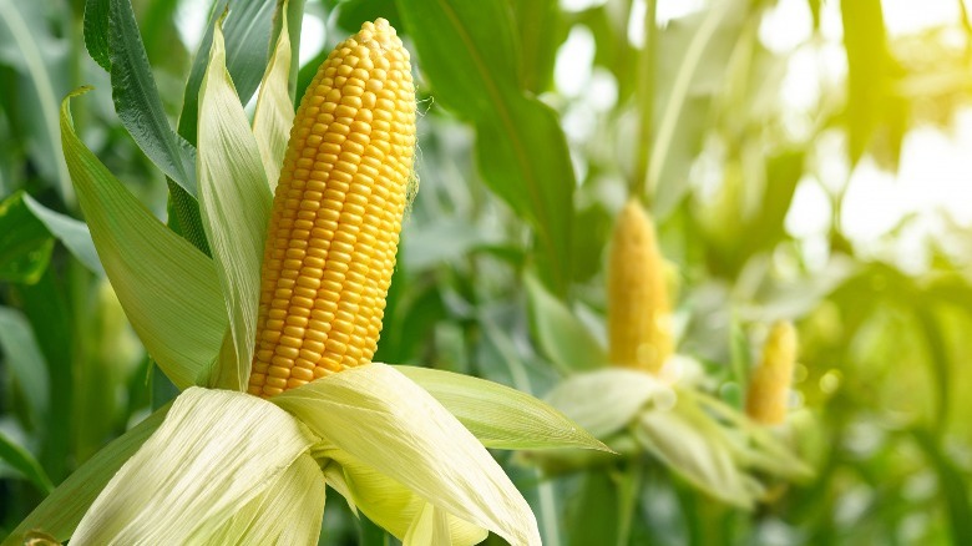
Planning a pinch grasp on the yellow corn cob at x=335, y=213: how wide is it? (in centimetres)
I'd say 4.9cm.
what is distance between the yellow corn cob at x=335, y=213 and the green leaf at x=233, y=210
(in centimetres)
They're about 3.9cm apart.
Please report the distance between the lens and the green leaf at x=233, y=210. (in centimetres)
Looks like 47.9cm.
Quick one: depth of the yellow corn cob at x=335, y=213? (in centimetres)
Depth: 48.5cm.
